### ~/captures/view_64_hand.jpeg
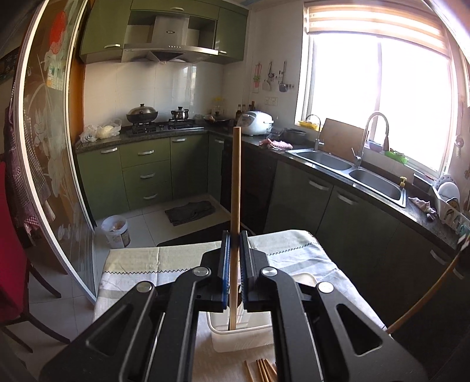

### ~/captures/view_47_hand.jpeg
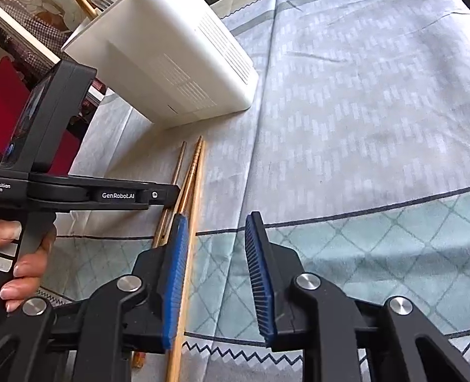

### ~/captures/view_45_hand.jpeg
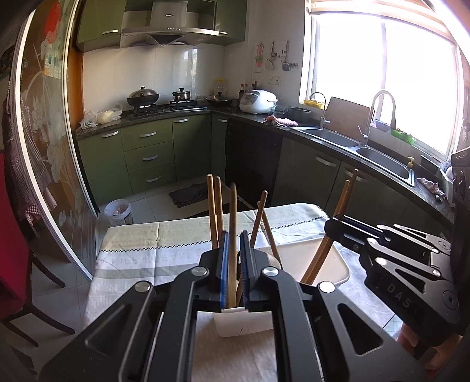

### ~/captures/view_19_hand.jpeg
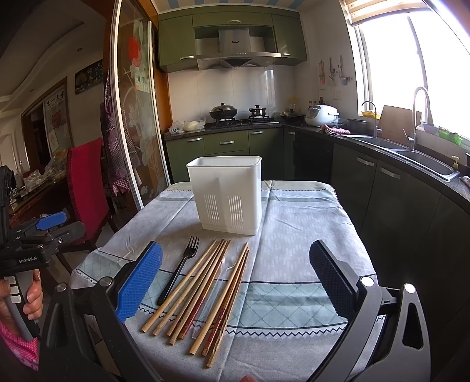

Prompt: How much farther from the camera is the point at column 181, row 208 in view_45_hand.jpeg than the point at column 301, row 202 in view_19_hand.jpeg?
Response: 1.114 m

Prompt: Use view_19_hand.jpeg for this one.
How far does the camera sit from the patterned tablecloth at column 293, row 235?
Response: 0.364 m

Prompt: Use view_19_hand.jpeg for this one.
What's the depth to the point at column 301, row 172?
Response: 1.589 m

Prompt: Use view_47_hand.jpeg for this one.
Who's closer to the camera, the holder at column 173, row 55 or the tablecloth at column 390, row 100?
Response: The tablecloth

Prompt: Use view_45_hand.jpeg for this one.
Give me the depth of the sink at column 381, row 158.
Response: 0.841 m

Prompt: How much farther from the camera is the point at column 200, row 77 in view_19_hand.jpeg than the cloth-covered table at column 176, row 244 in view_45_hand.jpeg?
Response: 1.574 m

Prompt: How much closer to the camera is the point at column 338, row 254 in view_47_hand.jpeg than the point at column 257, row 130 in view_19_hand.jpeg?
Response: 1.623 m

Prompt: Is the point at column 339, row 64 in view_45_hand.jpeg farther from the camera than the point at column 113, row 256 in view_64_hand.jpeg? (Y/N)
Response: Y

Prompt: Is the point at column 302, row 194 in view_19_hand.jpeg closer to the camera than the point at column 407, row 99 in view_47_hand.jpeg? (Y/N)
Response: N

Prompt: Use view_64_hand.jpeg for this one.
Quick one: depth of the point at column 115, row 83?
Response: 1.332 m

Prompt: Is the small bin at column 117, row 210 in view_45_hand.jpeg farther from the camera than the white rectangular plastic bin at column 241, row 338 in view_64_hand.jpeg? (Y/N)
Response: Y

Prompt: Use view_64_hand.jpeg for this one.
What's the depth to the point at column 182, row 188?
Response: 1.809 m

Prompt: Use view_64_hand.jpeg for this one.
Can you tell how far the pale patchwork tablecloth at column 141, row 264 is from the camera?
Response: 0.373 m

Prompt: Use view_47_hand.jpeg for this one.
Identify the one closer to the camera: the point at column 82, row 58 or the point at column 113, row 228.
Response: The point at column 82, row 58

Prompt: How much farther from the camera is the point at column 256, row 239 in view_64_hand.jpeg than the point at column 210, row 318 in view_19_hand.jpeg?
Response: 0.285 m

